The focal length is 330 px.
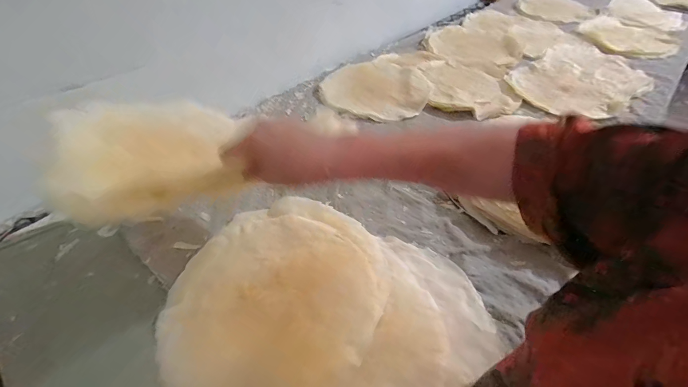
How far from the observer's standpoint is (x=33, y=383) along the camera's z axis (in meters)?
0.549

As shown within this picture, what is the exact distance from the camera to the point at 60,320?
0.610 metres

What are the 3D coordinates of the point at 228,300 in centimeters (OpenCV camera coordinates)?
(-20.7, 19.2, 59.2)

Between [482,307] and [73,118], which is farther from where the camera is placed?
[482,307]

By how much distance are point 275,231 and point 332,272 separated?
0.166 m

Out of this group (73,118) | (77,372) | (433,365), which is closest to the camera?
(73,118)

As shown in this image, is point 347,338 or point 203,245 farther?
point 203,245

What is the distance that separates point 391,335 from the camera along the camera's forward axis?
0.555 metres

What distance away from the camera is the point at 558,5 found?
156.3 centimetres

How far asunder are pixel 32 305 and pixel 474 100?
4.056ft

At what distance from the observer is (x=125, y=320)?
0.654 m

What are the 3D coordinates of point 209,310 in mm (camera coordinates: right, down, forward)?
(-235, 205, 579)

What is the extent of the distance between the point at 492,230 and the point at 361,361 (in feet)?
1.372

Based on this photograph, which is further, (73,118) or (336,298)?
(336,298)

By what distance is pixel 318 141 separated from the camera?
0.347m

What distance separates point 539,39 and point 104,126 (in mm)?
1614

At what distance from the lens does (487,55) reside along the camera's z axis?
4.378 ft

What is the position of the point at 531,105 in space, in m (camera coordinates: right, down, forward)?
(0.619, -0.291, 1.091)

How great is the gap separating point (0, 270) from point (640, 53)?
203.9cm

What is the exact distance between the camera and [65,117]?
1.394ft

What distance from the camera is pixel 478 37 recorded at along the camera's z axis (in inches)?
56.54

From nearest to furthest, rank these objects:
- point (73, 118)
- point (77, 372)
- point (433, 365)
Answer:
1. point (73, 118)
2. point (433, 365)
3. point (77, 372)

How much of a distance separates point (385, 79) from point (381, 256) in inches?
29.85
